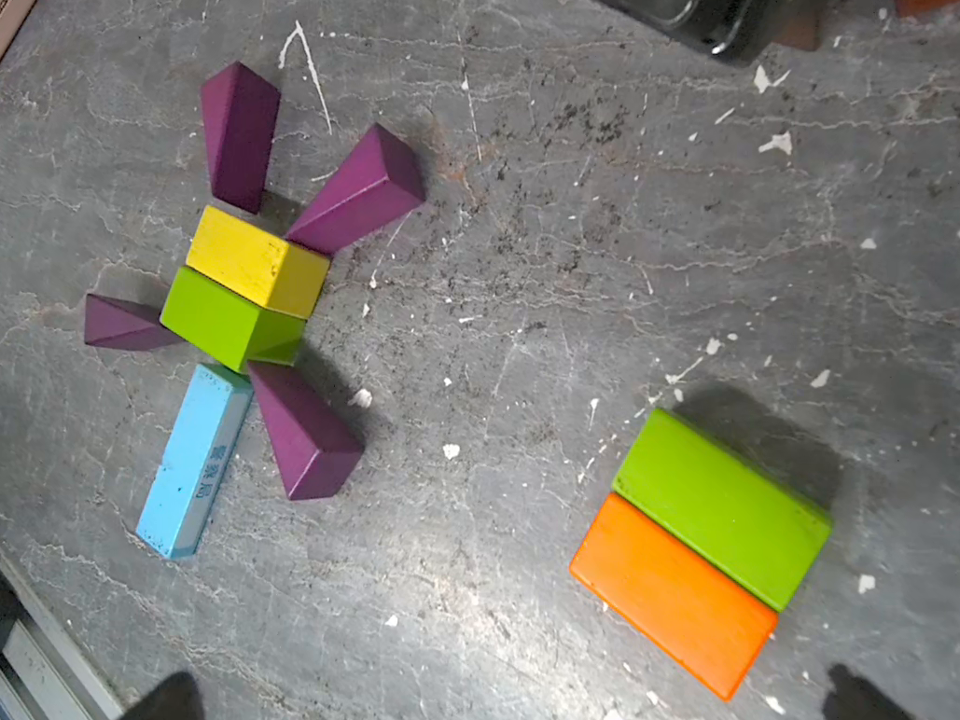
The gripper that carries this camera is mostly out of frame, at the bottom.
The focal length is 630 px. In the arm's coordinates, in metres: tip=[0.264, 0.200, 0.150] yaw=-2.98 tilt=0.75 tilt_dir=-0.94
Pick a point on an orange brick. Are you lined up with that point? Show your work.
Orange brick: at (670, 594)
Where the gripper would land if lowered straight down: (665, 587)
Error right in the picture ≈ 0.001 m
Error up in the picture ≈ -0.002 m
Picture right, in the arm's axes = (cos(yaw), sin(yaw)) = (cos(-2.98), sin(-2.98)) = (-0.987, -0.161)
Picture up, in the arm's axes = (-sin(yaw), cos(yaw)) = (0.161, -0.987)
Move = error right · picture right + error up · picture up = 0.001 · (-0.987, -0.161) + (-0.002) · (0.161, -0.987) = (-0.001, 0.002) m
New position = tip + move = (0.264, 0.200) + (-0.001, 0.002) = (0.263, 0.202) m
Length of the move = √((-0.001)² + 0.002²) = 0.002 m
Lined up (within 0.02 m)? 0.002 < 0.02, so yes
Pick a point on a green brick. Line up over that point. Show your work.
Green brick: at (229, 319)
Where the gripper would land if lowered straight down: (665, 587)
Error right in the picture ≈ -0.191 m
Error up in the picture ≈ 0.094 m
Picture right, in the arm's axes = (cos(yaw), sin(yaw)) = (cos(-2.98), sin(-2.98)) = (-0.987, -0.161)
Picture up, in the arm's axes = (-sin(yaw), cos(yaw)) = (0.161, -0.987)
Move = error right · picture right + error up · picture up = -0.191 · (-0.987, -0.161) + 0.094 · (0.161, -0.987) = (0.204, -0.062) m
New position = tip + move = (0.264, 0.200) + (0.204, -0.062) = (0.468, 0.138) m
Length of the move = √(0.204² + (-0.062)²) = 0.213 m
Lined up already (within 0.02 m)? 0.213 ≥ 0.02, so no
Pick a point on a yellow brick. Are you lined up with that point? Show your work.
Yellow brick: at (257, 263)
Where the gripper would land if lowered straight down: (665, 587)
Error right in the picture ≈ -0.177 m
Error up in the picture ≈ 0.117 m
Picture right, in the arm's axes = (cos(yaw), sin(yaw)) = (cos(-2.98), sin(-2.98)) = (-0.987, -0.161)
Picture up, in the arm's axes = (-sin(yaw), cos(yaw)) = (0.161, -0.987)
Move = error right · picture right + error up · picture up = -0.177 · (-0.987, -0.161) + 0.117 · (0.161, -0.987) = (0.194, -0.087) m
New position = tip + move = (0.264, 0.200) + (0.194, -0.087) = (0.458, 0.113) m
Length of the move = √(0.194² + (-0.087)²) = 0.213 m
Lined up (within 0.02 m)? 0.213 ≥ 0.02, so no
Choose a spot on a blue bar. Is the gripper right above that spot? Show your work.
Blue bar: at (197, 462)
Where the gripper would land if lowered straight down: (665, 587)
Error right in the picture ≈ -0.224 m
Error up in the picture ≈ 0.036 m
Picture right, in the arm's axes = (cos(yaw), sin(yaw)) = (cos(-2.98), sin(-2.98)) = (-0.987, -0.161)
Picture up, in the arm's axes = (-sin(yaw), cos(yaw)) = (0.161, -0.987)
Move = error right · picture right + error up · picture up = -0.224 · (-0.987, -0.161) + 0.036 · (0.161, -0.987) = (0.227, 0.001) m
New position = tip + move = (0.264, 0.200) + (0.227, 0.001) = (0.491, 0.201) m
Length of the move = √(0.227² + 0.001²) = 0.227 m
Lined up (within 0.02 m)? 0.227 ≥ 0.02, so no
